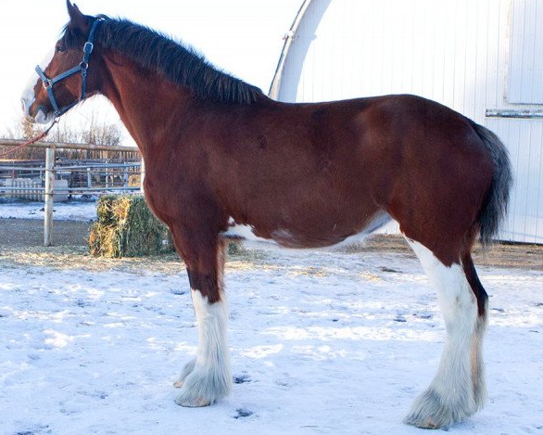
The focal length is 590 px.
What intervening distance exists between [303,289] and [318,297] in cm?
36

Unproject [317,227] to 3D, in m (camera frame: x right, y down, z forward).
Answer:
(0.26, 0.06, 3.35)

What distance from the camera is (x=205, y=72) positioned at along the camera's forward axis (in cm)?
382

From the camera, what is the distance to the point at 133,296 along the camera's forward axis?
6086mm

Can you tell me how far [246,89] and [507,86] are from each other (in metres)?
8.55

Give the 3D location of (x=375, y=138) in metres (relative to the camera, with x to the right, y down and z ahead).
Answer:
(0.56, -0.42, 3.19)

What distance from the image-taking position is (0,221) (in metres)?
13.7

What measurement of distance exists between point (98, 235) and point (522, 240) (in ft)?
24.5

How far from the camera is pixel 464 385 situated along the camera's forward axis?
3.13 metres

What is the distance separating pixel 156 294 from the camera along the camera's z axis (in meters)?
6.16

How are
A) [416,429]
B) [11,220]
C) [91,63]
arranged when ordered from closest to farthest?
[416,429], [91,63], [11,220]

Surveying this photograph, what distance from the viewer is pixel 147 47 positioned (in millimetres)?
3888

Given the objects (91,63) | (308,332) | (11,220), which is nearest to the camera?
(91,63)

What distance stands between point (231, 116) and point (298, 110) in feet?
1.41

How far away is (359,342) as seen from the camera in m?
4.62

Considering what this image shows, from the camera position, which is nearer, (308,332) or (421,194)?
(421,194)

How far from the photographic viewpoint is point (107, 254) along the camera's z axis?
853 cm

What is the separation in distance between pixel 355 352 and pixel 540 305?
2.79 metres

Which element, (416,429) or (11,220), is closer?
(416,429)

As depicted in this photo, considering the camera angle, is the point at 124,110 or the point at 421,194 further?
the point at 124,110

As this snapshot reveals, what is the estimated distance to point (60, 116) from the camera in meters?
4.15

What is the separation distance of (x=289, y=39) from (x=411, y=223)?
30.5 feet

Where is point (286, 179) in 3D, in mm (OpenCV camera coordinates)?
(87, -215, 3351)
